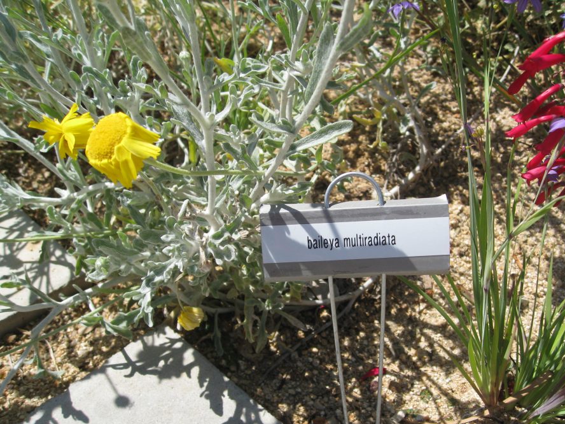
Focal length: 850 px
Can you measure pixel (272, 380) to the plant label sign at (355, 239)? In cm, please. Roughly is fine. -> around 14 cm
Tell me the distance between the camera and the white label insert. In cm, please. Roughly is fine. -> around 41 cm
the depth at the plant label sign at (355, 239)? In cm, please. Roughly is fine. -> around 41 cm
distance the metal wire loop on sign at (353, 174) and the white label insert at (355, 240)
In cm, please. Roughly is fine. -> around 3 cm
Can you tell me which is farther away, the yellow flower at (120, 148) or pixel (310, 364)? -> pixel (310, 364)
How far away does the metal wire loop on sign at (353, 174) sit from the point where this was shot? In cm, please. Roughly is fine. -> around 42 cm
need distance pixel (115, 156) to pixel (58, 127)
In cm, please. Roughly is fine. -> around 5 cm
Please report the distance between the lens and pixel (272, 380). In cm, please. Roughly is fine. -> around 51 cm
